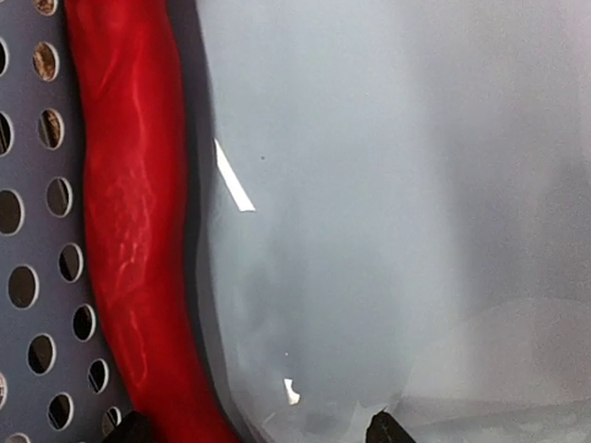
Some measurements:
| the red pepper fingertip range | 8.9 cm |
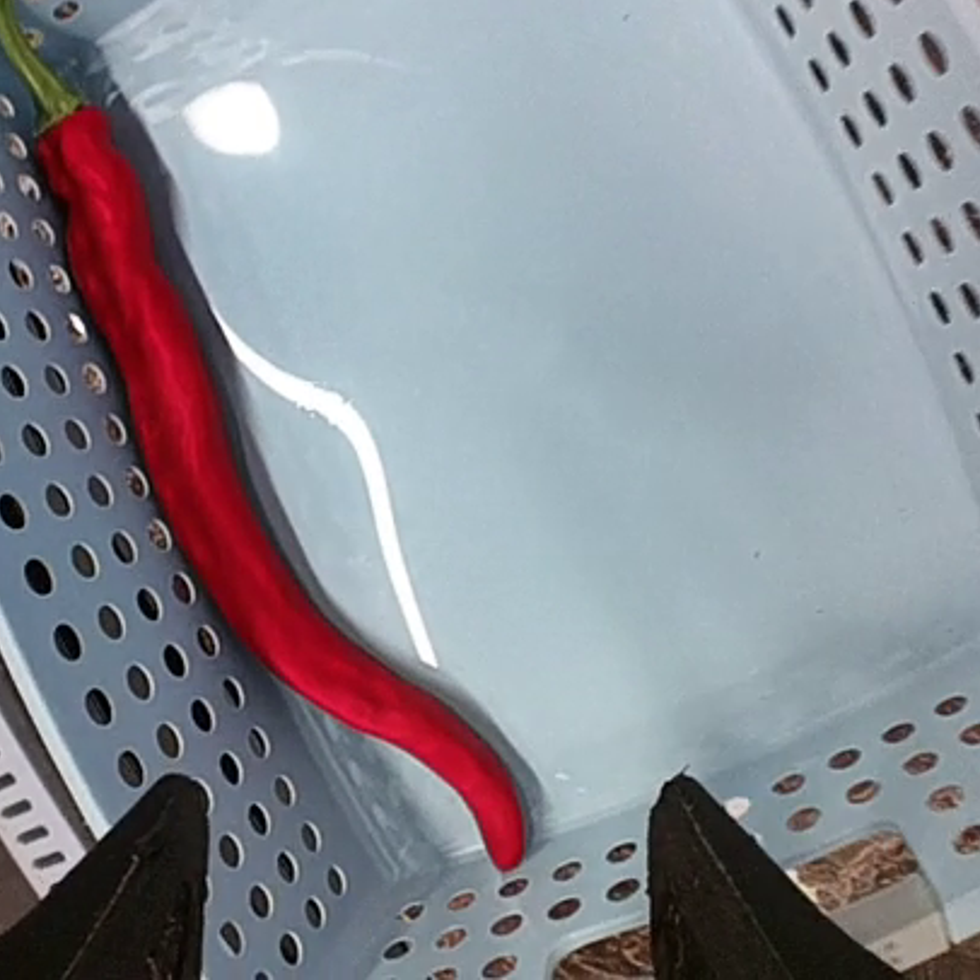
| the red pepper fingertip range | 15.4 cm |
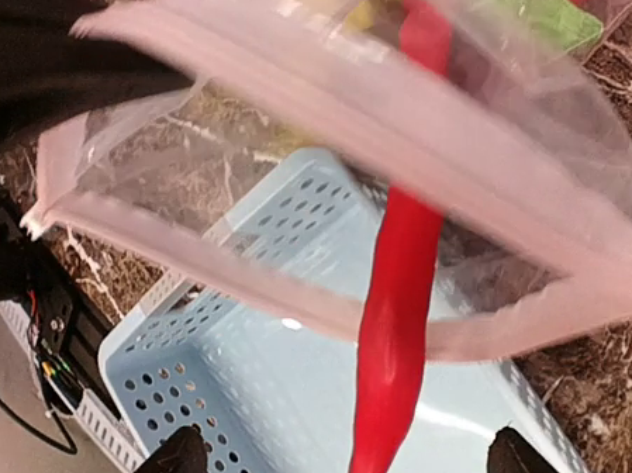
| the red pepper @ (394,318) fingertip range | 5.0 cm |
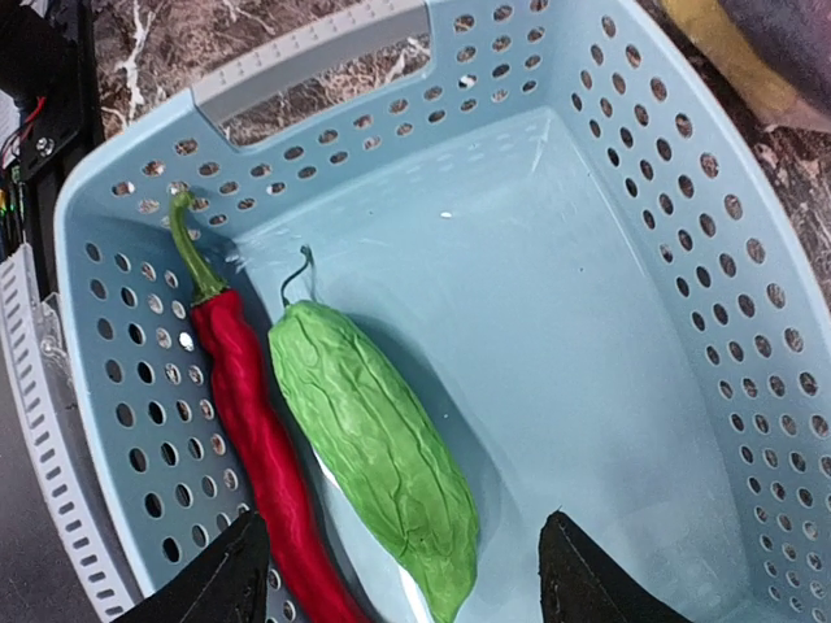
| the red pepper fingertip range | 9.0 cm |
